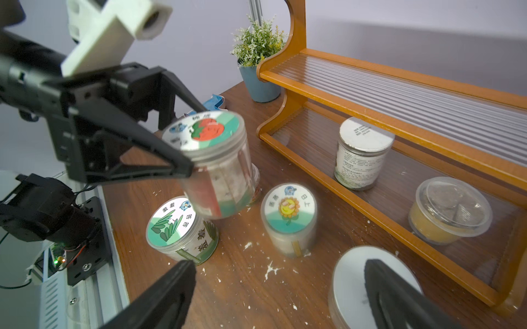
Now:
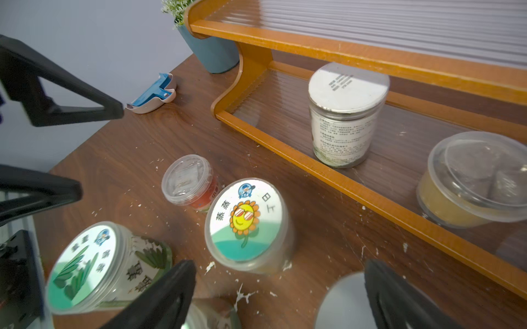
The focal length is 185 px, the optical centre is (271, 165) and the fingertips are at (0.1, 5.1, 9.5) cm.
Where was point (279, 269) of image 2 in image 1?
[301, 255]
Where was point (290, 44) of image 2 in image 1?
[333, 102]
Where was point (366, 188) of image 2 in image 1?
[372, 207]
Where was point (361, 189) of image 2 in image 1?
[369, 207]
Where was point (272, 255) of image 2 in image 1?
[304, 236]
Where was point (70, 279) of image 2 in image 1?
[163, 228]
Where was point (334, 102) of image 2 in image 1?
[356, 143]
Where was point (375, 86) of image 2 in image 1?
[385, 137]
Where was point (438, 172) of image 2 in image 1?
[422, 200]
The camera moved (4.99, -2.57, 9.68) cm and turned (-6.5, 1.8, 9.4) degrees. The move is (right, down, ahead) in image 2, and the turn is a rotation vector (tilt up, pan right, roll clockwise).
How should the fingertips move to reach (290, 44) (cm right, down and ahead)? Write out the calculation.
Match in image 1: (333, 102)
Lens distortion: small
Without the rotation = (333, 102) rotated by (6.5, -1.8, -9.4) degrees = (316, 69)
Disparity in x = 316 − 290 = 26 px
Pixels from centre = 316 − 271 = 45 px
Depth = (focal length × move right − pixels from centre × move ahead) ÷ disparity = (185 × 4.99 − 45 × 9.68) ÷ 26 = (923.15 − 435.6) ÷ 26 = 487.55 ÷ 26 = 18.8 cm
Right of the camera ≈ 1.9 cm
Down from the camera ≈ -11.6 cm
Offset = (right, down, depth) − fingertips = (1.9, -11.6, 18.8) − (0.1, 5.1, 9.5) = (1.8, -16.7, 9.3) cm
Between the fingers? no
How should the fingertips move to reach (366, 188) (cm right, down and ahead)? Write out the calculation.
Match in image 1: (372, 207)
Lens distortion: small, but non-square pixels can throw off triangulation
Depth ≈ 23.6 cm
Right of the camera ≈ 12.1 cm
Down from the camera ≈ 2.7 cm
Offset = (right, down, depth) − fingertips = (12.1, 2.7, 23.6) − (0.1, 5.1, 9.5) = (12.0, -2.4, 14.1) cm
Between the fingers? no
